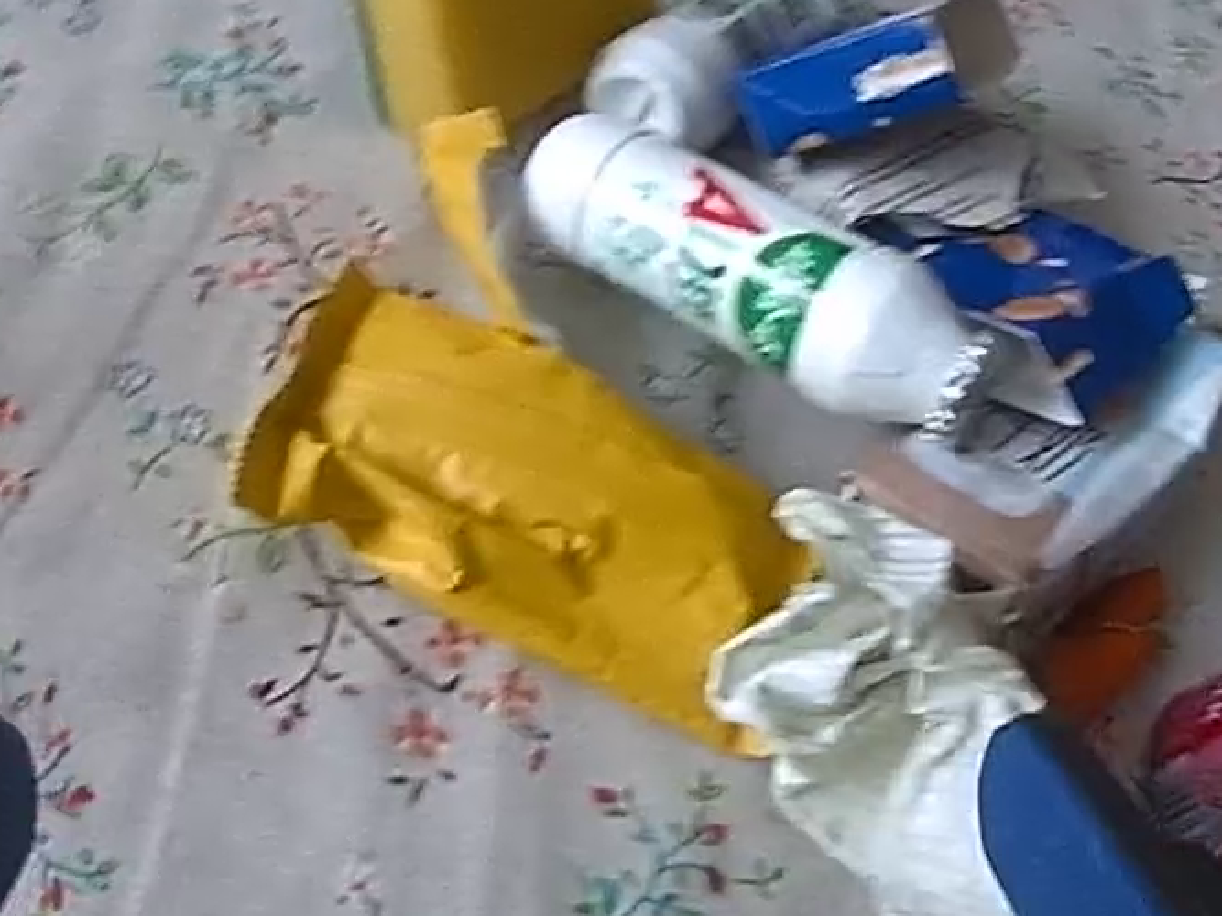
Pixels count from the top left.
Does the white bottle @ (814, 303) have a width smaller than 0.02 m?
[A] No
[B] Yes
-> A
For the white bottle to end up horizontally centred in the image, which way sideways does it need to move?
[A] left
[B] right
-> A
